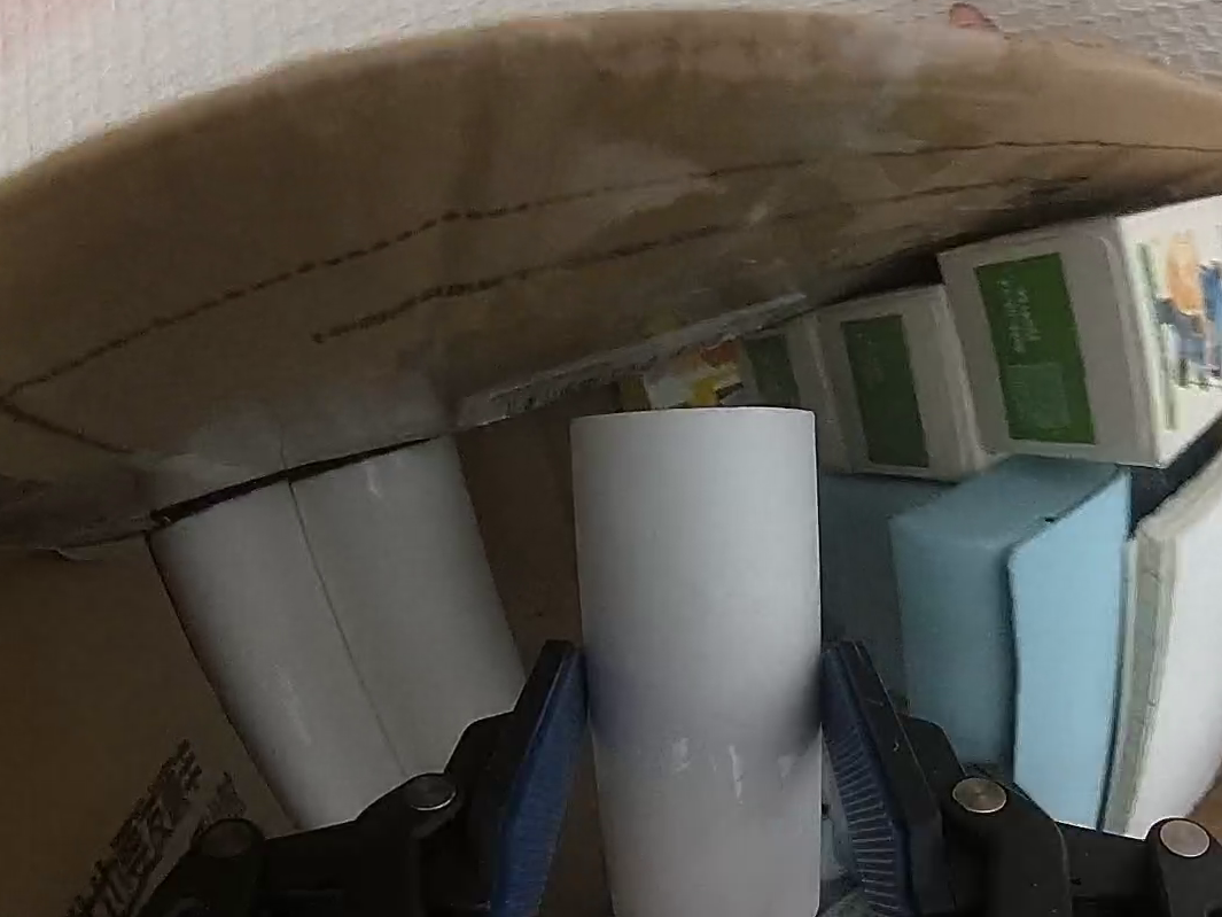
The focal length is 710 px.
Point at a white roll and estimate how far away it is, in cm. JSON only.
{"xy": [693, 506], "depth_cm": 10.4}
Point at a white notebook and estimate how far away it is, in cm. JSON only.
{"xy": [1197, 552], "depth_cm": 13.8}
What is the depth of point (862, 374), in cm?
16.4
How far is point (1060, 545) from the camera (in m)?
0.121
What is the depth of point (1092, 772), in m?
0.149
